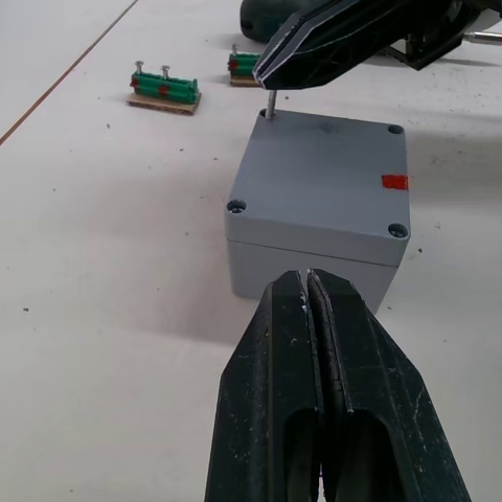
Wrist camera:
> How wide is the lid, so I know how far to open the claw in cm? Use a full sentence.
Edge to edge, the lid spans 6.6 cm.
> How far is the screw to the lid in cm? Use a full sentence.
Measured point to point, the screw and the lid are 4.2 cm apart.
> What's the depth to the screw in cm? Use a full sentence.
In this image, the depth of the screw is roughly 18.2 cm.
